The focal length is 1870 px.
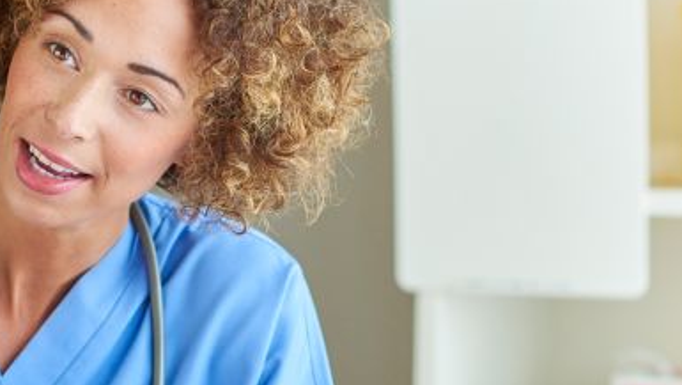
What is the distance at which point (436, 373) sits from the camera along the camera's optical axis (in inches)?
86.9

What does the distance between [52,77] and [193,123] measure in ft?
0.43

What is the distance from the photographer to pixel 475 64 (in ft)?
6.93

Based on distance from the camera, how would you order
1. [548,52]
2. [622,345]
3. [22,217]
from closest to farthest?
[22,217], [548,52], [622,345]

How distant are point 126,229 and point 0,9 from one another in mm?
226

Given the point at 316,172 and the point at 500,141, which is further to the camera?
the point at 500,141

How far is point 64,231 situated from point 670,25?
3.66 ft

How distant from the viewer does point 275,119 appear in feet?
5.24

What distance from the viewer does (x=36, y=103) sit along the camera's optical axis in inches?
58.9

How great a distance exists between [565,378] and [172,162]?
1.07 m

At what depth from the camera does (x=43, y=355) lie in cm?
154

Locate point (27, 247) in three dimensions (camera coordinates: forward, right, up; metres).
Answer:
(1.59, -0.27, -0.05)

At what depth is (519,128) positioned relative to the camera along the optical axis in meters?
2.11

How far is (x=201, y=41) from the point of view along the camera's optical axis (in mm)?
1544

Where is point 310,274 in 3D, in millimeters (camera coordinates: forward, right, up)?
(2644, -43, -115)

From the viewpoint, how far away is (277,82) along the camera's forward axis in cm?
157

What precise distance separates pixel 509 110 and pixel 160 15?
673 millimetres

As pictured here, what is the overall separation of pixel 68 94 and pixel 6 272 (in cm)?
19

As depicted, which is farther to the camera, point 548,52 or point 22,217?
point 548,52

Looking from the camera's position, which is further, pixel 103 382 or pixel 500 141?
pixel 500 141

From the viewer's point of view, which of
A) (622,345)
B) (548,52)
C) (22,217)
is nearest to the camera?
(22,217)

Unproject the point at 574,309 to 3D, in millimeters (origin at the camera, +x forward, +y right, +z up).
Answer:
(2527, 312, -157)

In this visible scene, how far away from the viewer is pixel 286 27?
157 cm
